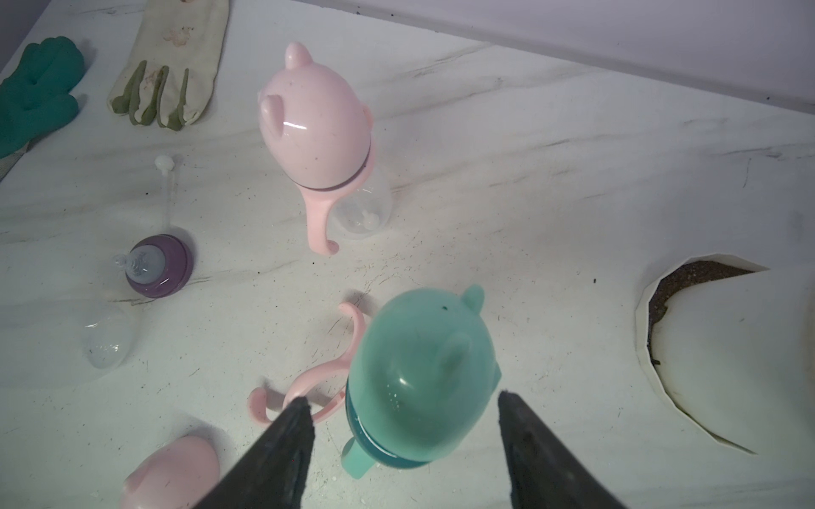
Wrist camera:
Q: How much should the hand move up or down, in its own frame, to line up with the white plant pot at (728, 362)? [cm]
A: down 7.3
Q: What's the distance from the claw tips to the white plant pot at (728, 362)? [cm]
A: 26.1
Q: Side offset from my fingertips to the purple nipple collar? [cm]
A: left 26.7
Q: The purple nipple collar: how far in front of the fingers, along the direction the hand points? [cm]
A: 20.5
